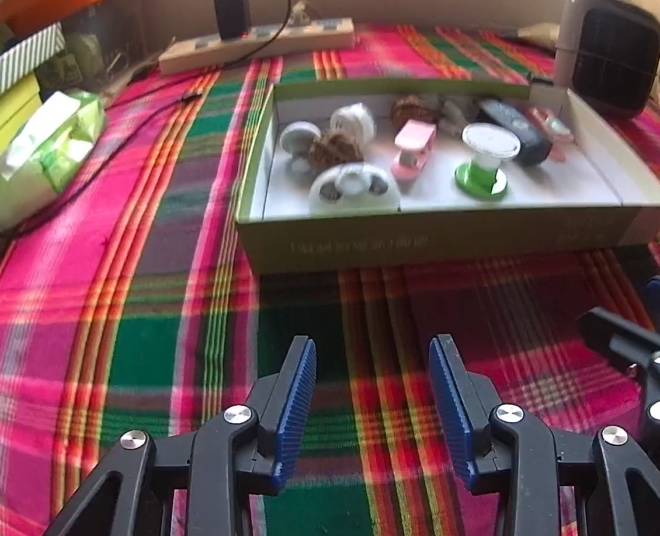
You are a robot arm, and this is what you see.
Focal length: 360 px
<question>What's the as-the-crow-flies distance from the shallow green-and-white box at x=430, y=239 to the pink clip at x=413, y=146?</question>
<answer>67 millimetres</answer>
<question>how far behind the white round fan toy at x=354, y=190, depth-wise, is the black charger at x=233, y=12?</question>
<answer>180 millimetres</answer>
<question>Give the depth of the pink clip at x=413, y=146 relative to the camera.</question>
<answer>185 millimetres</answer>
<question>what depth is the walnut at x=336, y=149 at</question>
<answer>190 millimetres</answer>
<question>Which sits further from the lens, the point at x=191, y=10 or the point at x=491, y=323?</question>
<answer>the point at x=191, y=10</answer>
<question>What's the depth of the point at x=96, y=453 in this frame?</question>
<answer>117 millimetres</answer>
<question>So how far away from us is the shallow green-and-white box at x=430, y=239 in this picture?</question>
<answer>146 millimetres</answer>
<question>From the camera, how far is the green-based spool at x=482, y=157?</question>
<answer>180 millimetres</answer>
